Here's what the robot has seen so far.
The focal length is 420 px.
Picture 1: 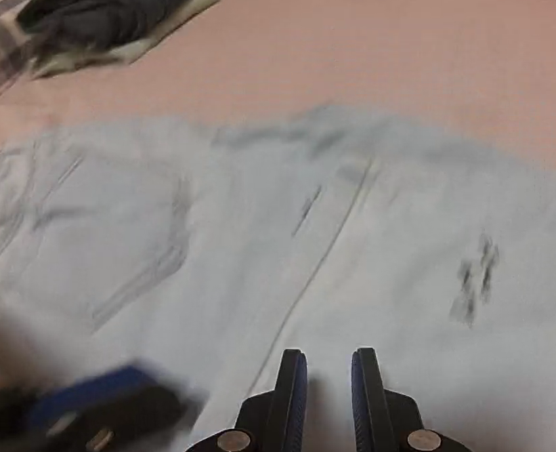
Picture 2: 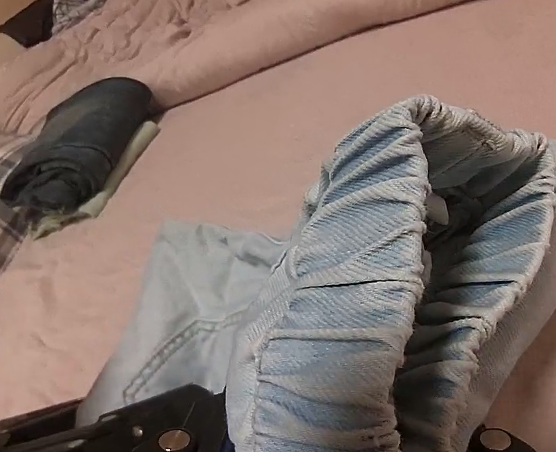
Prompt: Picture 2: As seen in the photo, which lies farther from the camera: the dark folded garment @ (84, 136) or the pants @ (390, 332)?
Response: the dark folded garment

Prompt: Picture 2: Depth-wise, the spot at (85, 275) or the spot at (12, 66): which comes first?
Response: the spot at (85, 275)

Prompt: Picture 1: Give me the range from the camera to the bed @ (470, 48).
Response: 28 centimeters

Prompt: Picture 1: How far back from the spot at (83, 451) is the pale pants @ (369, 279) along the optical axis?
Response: 6 centimeters

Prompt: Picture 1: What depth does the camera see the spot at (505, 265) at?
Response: 15 centimeters

